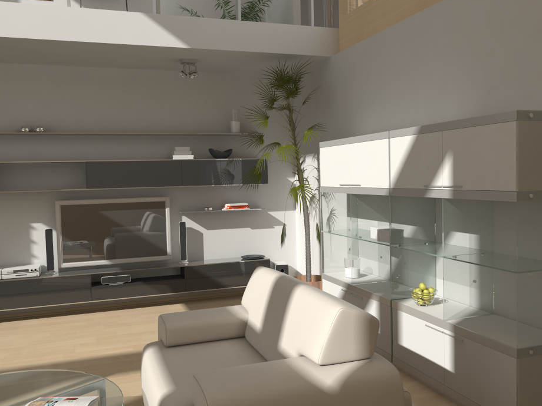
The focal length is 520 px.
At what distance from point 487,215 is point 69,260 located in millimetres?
4310

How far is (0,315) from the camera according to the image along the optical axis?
5.57 metres

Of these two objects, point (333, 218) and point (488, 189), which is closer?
point (488, 189)

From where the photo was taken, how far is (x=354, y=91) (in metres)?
5.10

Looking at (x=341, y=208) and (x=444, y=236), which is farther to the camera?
(x=341, y=208)

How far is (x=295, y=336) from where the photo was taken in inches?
102

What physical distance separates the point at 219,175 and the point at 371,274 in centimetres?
229

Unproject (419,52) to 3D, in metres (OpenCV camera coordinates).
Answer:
(1.16, -1.18, 4.11)

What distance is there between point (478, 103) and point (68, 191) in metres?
4.29

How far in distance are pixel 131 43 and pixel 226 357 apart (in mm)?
3206

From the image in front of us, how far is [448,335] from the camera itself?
3.29 metres

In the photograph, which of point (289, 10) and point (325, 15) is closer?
point (325, 15)

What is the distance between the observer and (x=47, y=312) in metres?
5.72

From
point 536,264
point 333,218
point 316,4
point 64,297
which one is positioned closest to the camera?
point 536,264

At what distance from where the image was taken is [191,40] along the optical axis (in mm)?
5044

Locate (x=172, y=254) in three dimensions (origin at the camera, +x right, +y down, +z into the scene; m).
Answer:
(-1.16, 0.60, 6.17)

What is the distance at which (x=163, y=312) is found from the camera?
5.69 meters

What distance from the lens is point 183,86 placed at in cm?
613

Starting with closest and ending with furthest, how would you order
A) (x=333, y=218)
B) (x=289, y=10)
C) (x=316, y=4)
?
1. (x=333, y=218)
2. (x=289, y=10)
3. (x=316, y=4)

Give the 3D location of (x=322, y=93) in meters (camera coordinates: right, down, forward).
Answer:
(0.57, -1.21, 5.78)

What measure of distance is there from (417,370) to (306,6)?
8.76 m

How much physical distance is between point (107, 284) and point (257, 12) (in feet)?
13.9

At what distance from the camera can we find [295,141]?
18.3 ft
